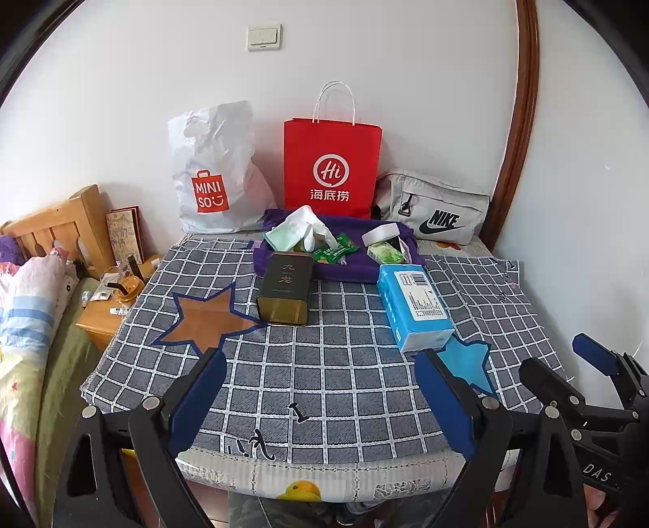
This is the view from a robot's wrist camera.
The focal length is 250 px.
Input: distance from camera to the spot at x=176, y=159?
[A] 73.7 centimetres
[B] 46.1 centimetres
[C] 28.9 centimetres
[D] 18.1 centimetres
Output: B
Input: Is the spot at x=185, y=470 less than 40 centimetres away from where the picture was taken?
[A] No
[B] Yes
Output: B
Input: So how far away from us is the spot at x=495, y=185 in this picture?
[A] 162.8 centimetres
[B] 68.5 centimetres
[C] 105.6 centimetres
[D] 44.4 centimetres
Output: B
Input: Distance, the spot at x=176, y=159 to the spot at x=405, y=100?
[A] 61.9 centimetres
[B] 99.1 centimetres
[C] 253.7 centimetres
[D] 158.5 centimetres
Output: A
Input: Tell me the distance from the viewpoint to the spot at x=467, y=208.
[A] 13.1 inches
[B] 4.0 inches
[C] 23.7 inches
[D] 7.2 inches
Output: C
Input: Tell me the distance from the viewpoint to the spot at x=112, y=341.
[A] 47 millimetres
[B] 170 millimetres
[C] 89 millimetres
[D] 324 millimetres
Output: D
